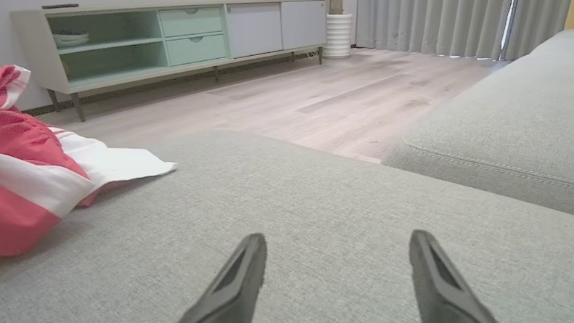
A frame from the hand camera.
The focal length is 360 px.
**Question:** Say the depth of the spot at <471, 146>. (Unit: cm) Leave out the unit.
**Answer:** 46.6

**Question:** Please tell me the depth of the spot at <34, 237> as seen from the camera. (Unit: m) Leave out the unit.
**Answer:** 0.250

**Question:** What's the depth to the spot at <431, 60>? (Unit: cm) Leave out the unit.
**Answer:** 324.3

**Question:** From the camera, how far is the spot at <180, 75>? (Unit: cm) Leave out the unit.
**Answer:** 260.1

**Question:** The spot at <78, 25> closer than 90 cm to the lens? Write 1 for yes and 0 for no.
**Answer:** 0

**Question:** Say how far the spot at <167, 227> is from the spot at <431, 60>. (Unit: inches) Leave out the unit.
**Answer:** 134.7

